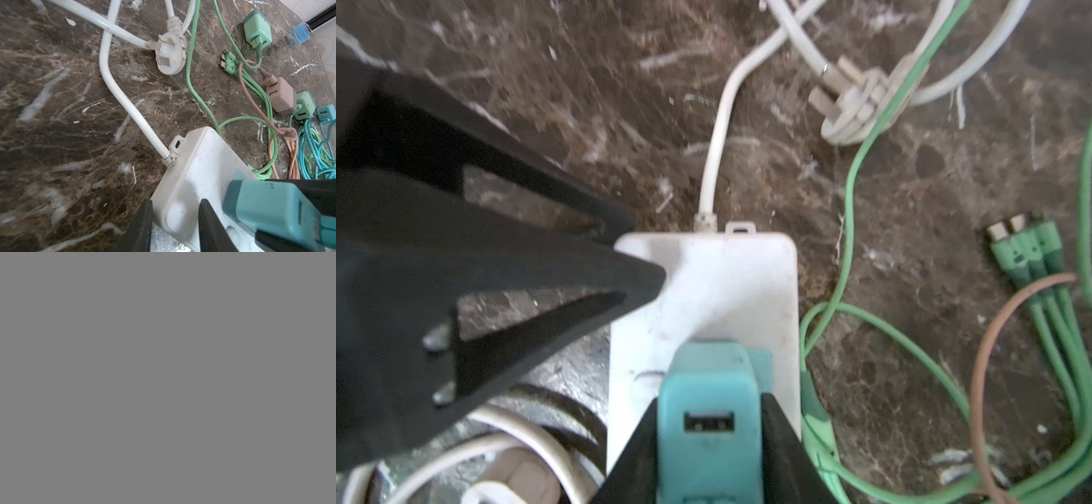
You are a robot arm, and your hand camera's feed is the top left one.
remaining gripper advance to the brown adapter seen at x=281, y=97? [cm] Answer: Roughly 15.5 centimetres ahead of the tips.
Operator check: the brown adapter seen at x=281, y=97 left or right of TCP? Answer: The brown adapter seen at x=281, y=97? right.
